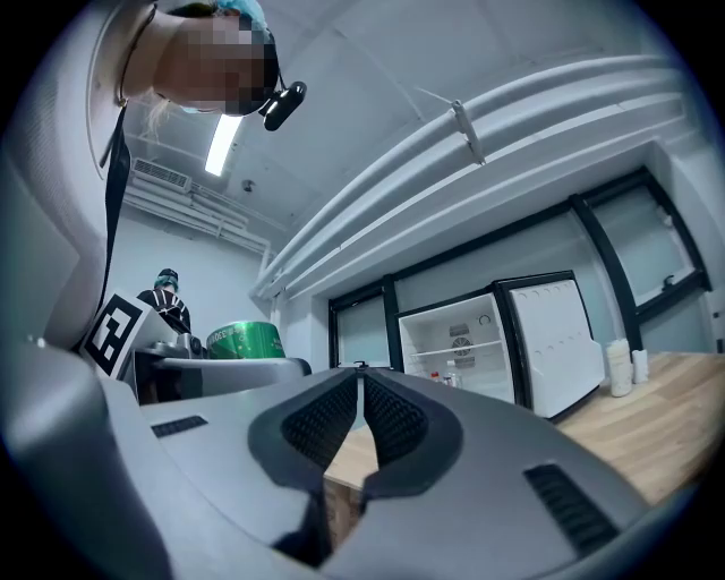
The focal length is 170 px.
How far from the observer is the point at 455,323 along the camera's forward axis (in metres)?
0.71

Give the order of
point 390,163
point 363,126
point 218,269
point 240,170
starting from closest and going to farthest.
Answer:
point 390,163, point 363,126, point 240,170, point 218,269

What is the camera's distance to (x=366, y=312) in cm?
176.1

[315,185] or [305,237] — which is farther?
[315,185]

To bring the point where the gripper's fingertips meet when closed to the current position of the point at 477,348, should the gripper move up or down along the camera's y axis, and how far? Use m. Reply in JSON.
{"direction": "down", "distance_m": 0.209}

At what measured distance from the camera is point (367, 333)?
1.67 meters

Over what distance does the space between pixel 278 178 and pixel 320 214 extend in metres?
1.49

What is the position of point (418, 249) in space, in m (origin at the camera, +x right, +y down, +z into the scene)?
(0.411, -0.272, 1.237)

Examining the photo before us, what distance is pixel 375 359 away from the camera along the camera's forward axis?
152.6 cm

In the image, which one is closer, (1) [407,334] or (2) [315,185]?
(1) [407,334]

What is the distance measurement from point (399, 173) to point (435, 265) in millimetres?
765

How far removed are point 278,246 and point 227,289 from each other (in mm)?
1027

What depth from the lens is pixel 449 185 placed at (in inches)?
37.62

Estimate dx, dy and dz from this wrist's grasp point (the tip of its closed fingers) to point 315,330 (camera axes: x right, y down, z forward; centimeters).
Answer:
(-54.4, 45.1, 176.8)

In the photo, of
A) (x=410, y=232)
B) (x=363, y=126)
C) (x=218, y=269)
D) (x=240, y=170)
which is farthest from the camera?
(x=218, y=269)

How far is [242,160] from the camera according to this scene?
1.59m

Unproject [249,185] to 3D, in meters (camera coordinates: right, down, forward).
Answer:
(-1.350, -1.194, 1.631)

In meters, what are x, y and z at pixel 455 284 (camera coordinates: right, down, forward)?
(0.702, -0.008, 1.213)

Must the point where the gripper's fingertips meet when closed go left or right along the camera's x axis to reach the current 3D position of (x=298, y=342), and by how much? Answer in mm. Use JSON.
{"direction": "left", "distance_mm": 784}

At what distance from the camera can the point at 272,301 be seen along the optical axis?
235.9cm

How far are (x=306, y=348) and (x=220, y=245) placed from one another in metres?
2.02

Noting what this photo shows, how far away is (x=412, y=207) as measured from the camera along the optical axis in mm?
1142

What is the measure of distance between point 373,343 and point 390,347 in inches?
10.39

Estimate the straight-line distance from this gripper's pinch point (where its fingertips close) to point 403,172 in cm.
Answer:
113.0

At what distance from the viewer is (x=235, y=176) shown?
5.752ft

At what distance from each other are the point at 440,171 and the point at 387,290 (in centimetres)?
102.7

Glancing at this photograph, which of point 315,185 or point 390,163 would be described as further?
point 315,185
